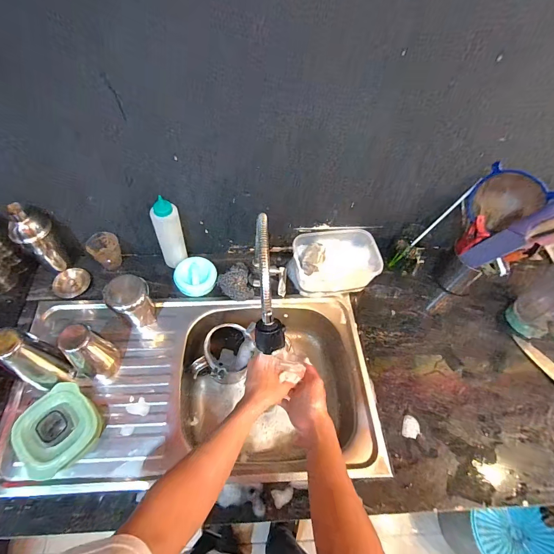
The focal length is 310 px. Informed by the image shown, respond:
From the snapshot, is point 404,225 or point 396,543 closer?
point 404,225

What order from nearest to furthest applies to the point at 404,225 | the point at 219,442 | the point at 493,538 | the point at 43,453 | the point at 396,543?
1. the point at 219,442
2. the point at 43,453
3. the point at 404,225
4. the point at 493,538
5. the point at 396,543

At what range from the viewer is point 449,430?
642mm

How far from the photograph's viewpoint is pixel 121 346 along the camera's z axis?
0.652 meters

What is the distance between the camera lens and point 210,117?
0.584 m

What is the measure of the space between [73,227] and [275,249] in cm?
50.5

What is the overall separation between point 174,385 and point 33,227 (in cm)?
45.9

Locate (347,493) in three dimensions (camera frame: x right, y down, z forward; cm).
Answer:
(9.5, 29.9, 42.0)

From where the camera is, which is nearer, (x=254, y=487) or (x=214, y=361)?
(x=254, y=487)

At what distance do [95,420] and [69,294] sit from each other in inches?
12.98

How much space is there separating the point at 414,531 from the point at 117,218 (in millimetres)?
1613

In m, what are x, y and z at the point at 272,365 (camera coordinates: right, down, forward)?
(-0.010, 0.155, 0.530)

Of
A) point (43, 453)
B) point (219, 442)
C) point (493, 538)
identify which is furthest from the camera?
point (493, 538)

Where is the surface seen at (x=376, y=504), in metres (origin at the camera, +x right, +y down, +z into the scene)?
(0.178, 0.414, 0.556)

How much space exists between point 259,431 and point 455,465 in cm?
39.3

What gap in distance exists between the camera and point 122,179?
662 millimetres

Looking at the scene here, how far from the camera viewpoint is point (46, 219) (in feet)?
2.165

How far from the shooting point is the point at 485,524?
109.0cm

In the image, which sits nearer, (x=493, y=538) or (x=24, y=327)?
(x=24, y=327)

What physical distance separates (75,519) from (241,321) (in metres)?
0.493

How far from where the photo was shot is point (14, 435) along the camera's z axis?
1.665ft

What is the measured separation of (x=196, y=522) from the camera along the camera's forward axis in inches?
14.35

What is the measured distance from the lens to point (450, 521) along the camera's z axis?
1.281 m
